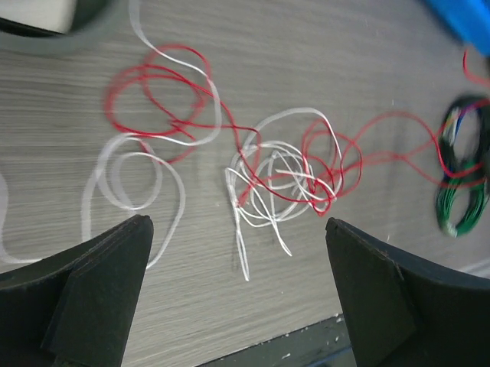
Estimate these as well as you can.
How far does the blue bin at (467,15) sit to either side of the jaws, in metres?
right: 0.290
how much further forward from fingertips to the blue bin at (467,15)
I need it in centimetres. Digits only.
32.7
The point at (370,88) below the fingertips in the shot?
no
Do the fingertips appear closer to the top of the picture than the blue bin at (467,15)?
no
